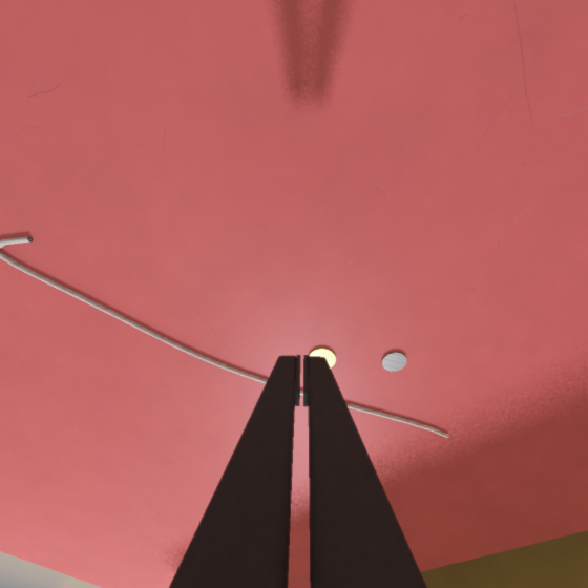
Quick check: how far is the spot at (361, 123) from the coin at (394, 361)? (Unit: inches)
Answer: Around 6.0 inches
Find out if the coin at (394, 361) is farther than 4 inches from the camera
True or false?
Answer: True
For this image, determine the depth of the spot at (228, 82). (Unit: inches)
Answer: Around 4.6 inches
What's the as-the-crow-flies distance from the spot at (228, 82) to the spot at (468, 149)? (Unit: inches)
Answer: Around 4.8 inches
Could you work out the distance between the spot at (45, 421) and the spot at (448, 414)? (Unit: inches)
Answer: Around 14.6 inches
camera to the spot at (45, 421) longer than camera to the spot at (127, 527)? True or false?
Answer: False
